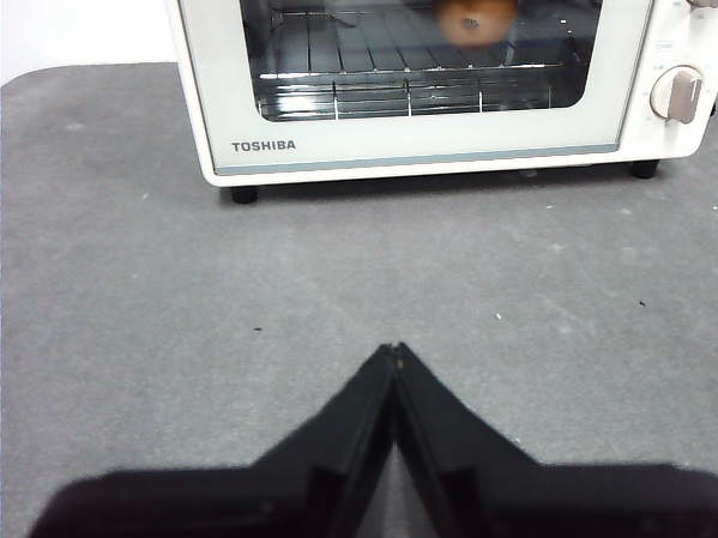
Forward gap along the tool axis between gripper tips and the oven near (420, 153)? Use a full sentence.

In the gripper's forward direction, the gap from the tips to the oven near (420, 153) measures 28.1 cm.

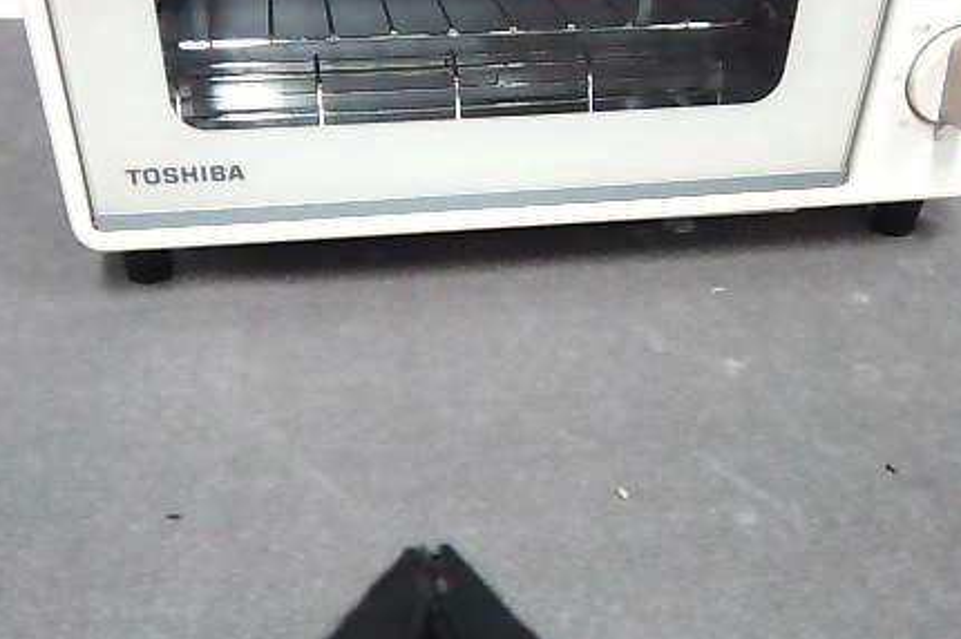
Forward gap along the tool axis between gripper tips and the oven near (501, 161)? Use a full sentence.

In the gripper's forward direction, the gap from the tips to the oven near (501, 161) measures 28.1 cm.

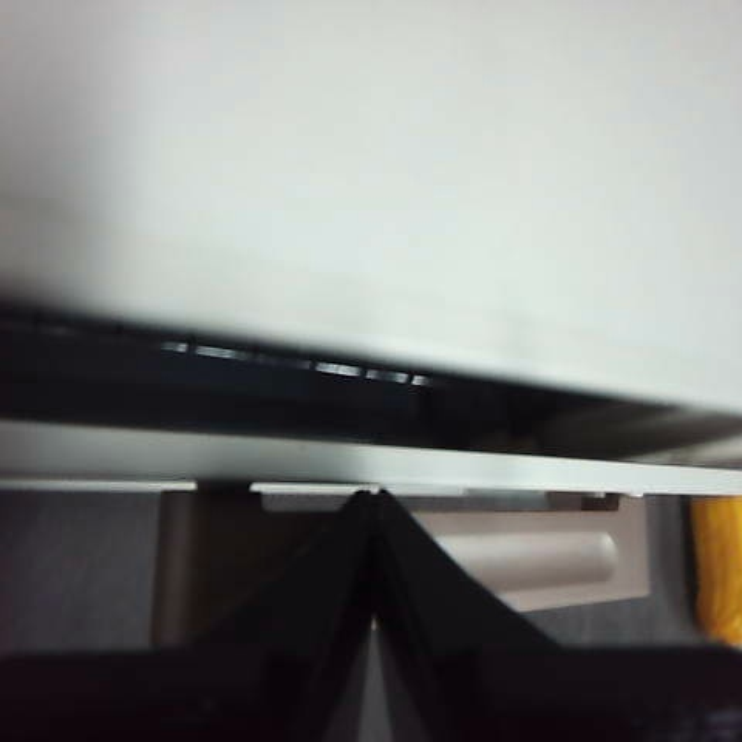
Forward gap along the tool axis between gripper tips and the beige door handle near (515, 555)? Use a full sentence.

In the gripper's forward direction, the gap from the tips to the beige door handle near (515, 555) measures 4.0 cm.

